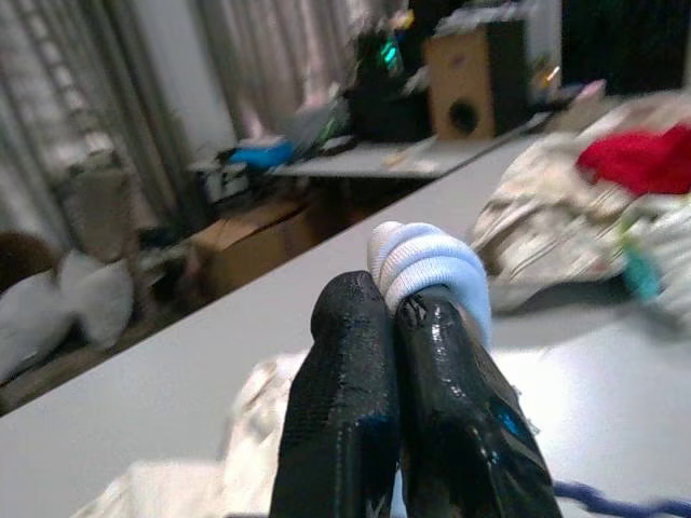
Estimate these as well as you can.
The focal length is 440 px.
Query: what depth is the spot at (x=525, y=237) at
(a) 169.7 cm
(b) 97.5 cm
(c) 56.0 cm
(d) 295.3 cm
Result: c
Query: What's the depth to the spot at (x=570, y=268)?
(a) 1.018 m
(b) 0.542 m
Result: b
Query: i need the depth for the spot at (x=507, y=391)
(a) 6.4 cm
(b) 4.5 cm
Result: a
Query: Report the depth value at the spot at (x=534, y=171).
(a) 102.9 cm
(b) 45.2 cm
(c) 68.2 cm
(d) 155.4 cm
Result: c
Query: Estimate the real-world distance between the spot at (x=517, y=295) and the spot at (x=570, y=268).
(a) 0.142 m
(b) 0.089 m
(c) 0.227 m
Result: b
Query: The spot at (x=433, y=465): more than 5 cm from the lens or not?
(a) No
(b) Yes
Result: b
